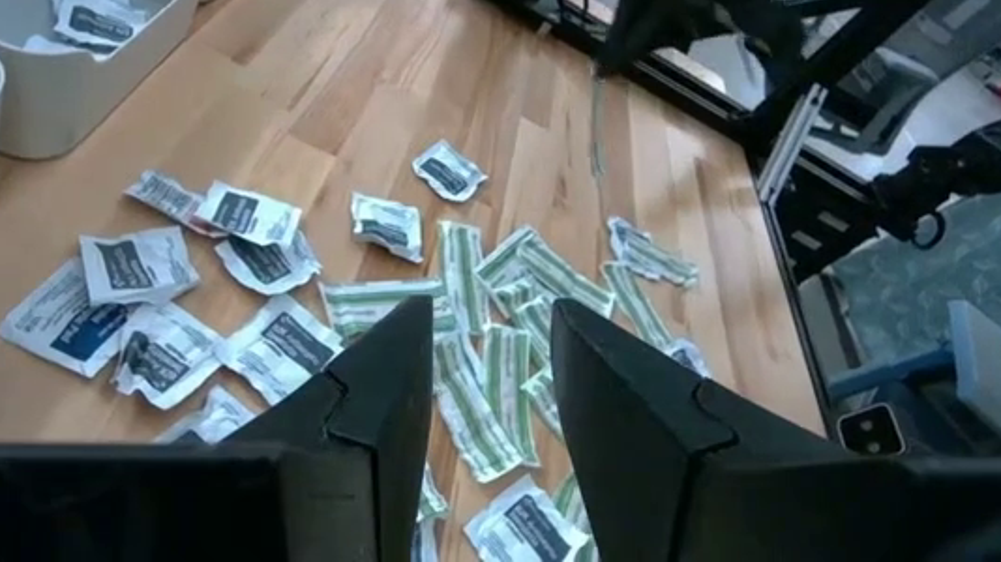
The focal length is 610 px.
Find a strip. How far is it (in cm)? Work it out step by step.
Pixel: (505, 345)
Edge pixels: (504, 327), (513, 441)
Apparent size = √((513 − 504)² + (441 − 327)²) = 114 px
Real size ≈ 7.2 cm
Distance from the camera = focal length × real size ÷ apparent size = 610 × 7.2 ÷ 114 = 38.5 cm
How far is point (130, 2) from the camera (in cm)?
42.6
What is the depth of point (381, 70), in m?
0.526
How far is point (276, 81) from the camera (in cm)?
45.4
